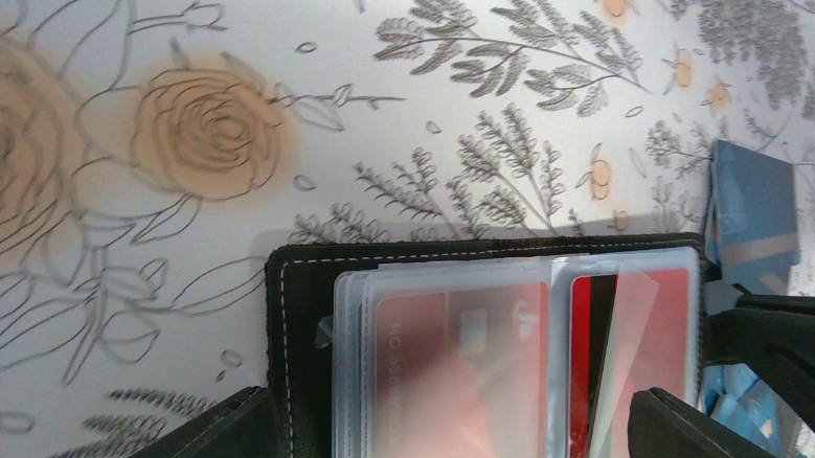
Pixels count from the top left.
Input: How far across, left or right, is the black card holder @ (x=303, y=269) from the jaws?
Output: left by 3.2 cm
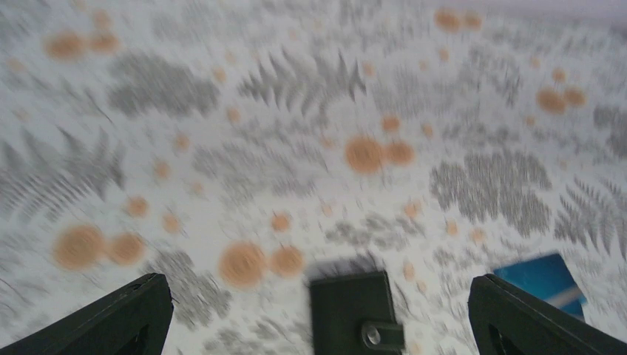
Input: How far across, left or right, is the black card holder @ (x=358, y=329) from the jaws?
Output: right by 3.3 cm
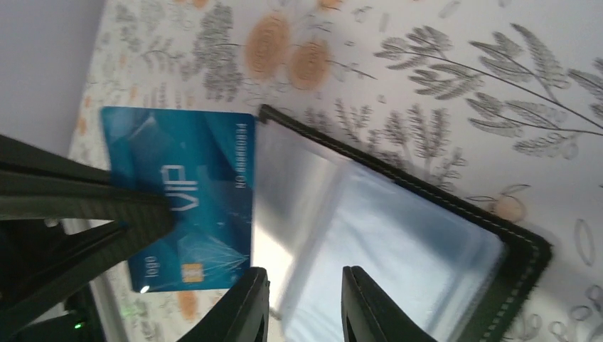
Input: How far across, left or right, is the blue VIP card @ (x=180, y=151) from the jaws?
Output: left by 5.0 cm
